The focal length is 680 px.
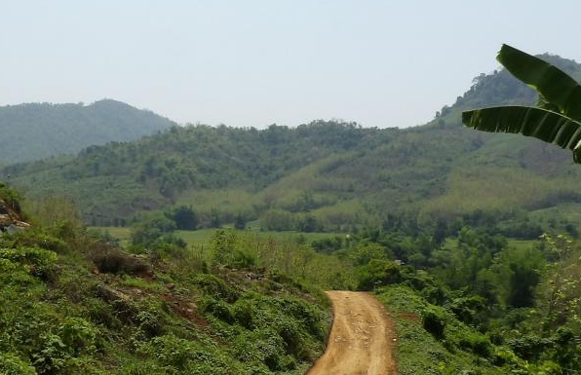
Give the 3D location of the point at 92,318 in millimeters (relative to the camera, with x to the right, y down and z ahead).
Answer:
(-5710, 3757, 18813)

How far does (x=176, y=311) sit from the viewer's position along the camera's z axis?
23.5 metres

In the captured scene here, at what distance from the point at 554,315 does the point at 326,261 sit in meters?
29.8

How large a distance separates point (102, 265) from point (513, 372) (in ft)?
55.6

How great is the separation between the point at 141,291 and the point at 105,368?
285 inches

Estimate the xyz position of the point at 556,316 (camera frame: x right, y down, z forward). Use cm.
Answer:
(1208, 598, 3216)

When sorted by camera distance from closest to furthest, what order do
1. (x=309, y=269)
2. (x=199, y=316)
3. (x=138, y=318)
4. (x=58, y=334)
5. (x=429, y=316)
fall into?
(x=58, y=334), (x=138, y=318), (x=199, y=316), (x=429, y=316), (x=309, y=269)

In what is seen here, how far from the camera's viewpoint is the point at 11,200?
3685 centimetres

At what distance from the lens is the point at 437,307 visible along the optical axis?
3971cm

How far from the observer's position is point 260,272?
40770mm

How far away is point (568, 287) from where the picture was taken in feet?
102

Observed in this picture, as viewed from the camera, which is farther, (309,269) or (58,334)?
(309,269)

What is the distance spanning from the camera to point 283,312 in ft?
97.1

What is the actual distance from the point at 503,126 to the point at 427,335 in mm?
24137

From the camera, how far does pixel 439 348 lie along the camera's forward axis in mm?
30697

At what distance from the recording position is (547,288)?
34996 mm

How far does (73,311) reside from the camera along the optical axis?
720 inches

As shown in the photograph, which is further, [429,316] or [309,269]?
[309,269]

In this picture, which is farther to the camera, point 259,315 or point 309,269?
point 309,269

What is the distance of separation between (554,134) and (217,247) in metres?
38.1

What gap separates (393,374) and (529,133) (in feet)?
54.2

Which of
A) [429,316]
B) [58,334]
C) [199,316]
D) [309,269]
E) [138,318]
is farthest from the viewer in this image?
[309,269]

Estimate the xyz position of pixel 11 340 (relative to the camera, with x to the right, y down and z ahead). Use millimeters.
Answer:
(-6033, 3300, 13913)
